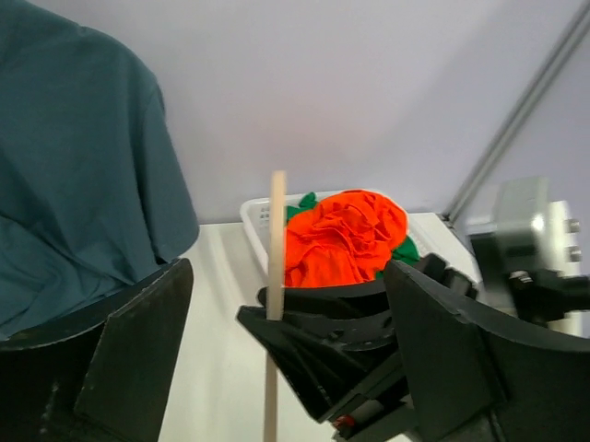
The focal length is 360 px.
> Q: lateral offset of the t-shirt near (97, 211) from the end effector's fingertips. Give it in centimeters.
My estimate is 27.5 centimeters to the left.
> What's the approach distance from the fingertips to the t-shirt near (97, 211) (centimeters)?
I'd say 25.0 centimeters.
